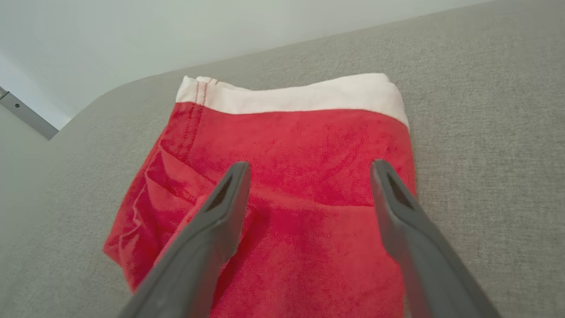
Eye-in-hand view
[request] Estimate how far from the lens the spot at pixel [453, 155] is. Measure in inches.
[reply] ~6.6 inches
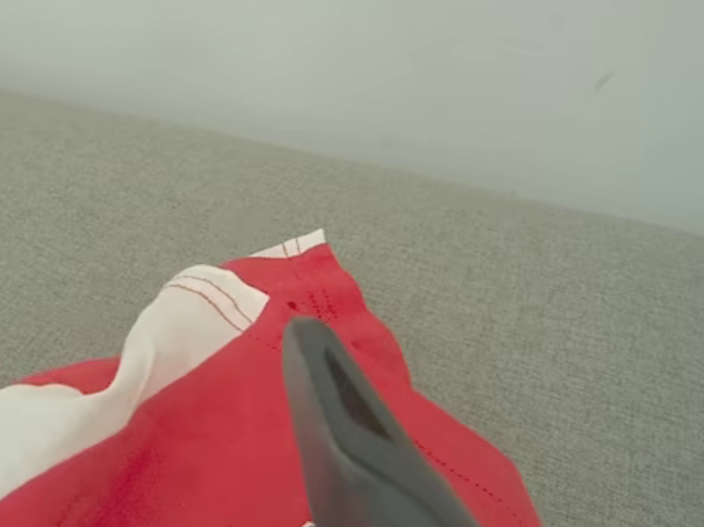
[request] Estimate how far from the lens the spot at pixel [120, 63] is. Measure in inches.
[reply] ~23.4 inches
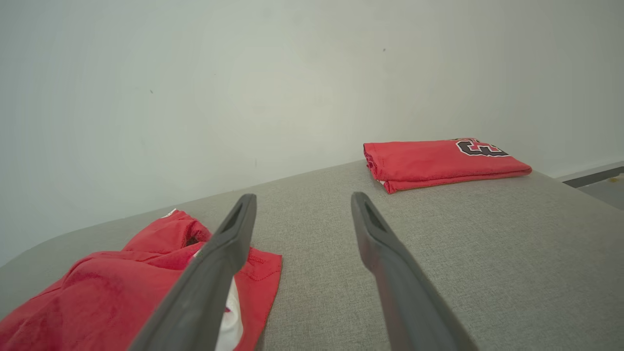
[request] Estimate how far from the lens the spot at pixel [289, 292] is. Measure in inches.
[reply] ~9.4 inches
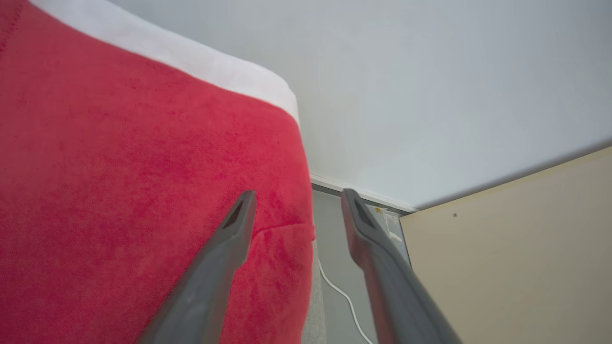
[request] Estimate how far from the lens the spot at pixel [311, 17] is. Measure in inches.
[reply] ~11.8 inches
